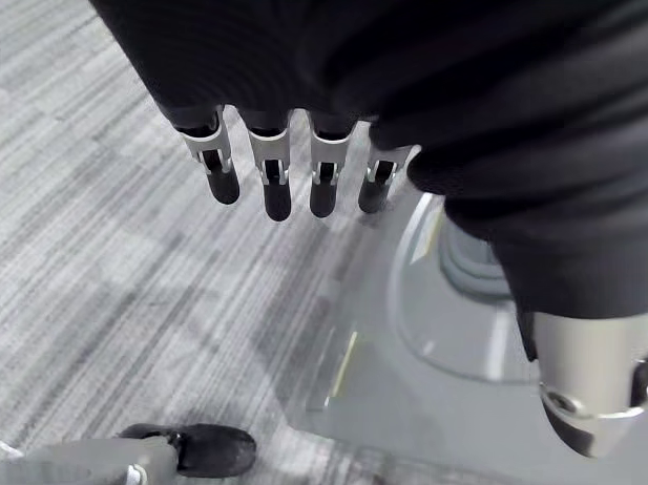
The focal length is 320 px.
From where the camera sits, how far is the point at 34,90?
613mm

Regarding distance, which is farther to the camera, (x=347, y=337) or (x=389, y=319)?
(x=347, y=337)

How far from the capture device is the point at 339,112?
0.223 ft

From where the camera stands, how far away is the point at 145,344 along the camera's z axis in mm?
485

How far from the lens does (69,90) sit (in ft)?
2.073

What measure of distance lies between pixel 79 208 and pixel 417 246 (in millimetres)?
551

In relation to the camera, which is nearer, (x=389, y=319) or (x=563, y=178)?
(x=563, y=178)

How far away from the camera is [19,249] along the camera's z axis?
0.503 metres

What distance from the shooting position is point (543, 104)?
0.132ft

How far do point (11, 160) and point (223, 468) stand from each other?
1.984 feet

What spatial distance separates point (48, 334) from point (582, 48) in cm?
62.2

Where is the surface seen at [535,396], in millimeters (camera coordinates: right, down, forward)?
(106, 77, 152)

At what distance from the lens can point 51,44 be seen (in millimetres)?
667

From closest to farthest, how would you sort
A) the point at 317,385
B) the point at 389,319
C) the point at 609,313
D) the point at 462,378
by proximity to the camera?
the point at 609,313, the point at 462,378, the point at 389,319, the point at 317,385

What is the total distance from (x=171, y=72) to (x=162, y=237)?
54.4cm

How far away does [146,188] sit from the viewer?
0.589m

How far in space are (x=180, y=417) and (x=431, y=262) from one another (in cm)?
41.4

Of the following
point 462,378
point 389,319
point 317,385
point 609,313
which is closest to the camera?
point 609,313

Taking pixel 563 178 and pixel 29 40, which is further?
pixel 29 40

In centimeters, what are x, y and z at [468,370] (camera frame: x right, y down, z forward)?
(9.6, 8.5, 20.3)

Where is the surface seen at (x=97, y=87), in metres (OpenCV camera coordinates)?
(-0.442, -0.302, 0.650)

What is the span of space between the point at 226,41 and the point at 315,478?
56.5 centimetres

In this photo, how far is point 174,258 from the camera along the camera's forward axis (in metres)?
0.549
